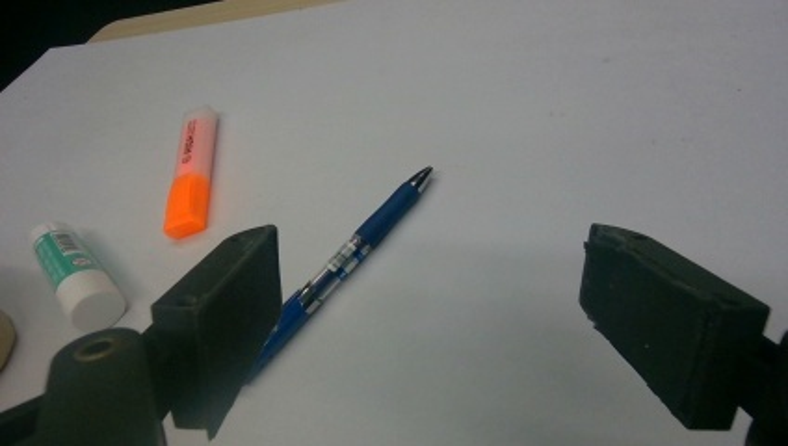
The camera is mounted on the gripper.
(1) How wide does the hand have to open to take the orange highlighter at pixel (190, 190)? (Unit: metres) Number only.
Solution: 0.024
